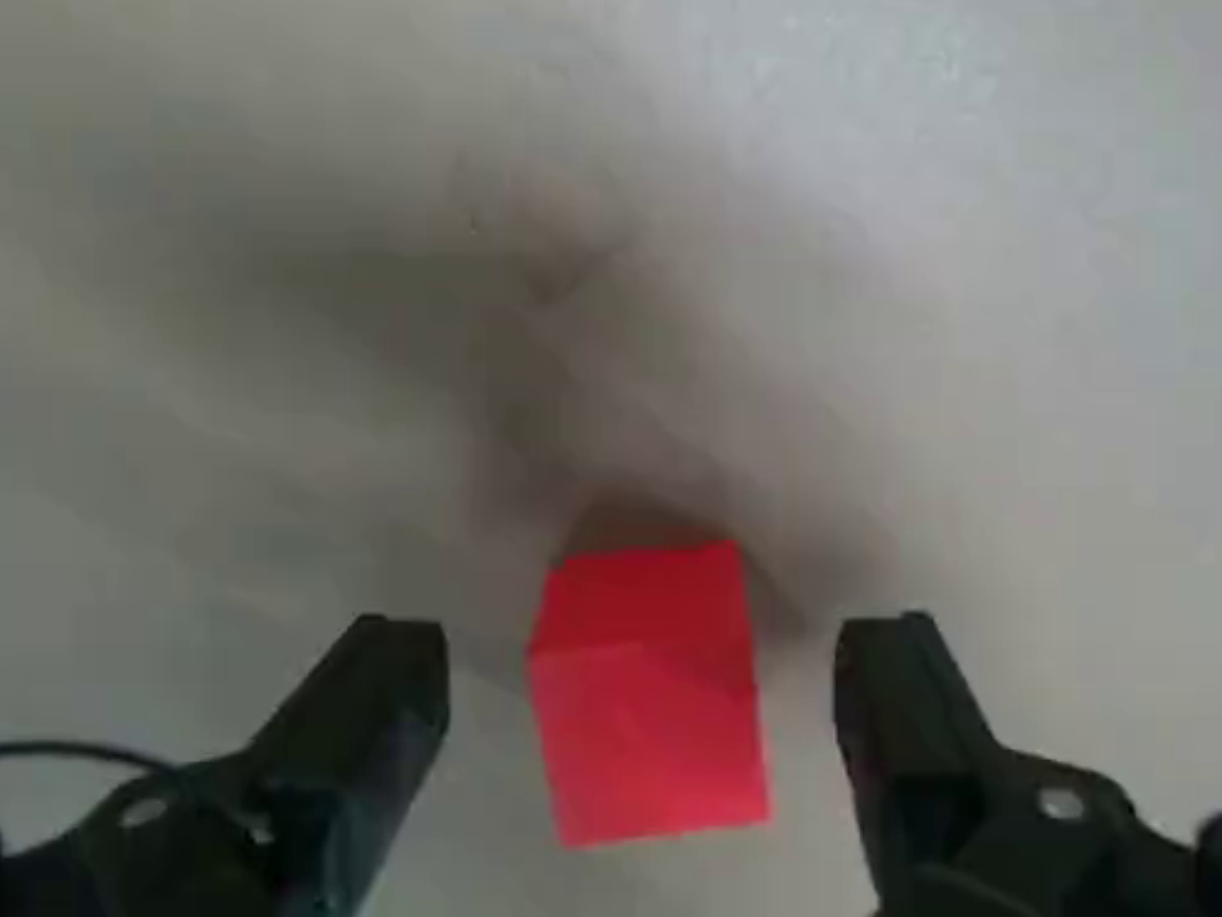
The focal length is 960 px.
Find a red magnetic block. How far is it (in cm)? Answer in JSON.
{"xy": [639, 654], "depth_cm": 14.2}
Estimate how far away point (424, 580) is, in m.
0.177
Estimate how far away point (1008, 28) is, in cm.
16.0
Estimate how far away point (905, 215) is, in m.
0.166
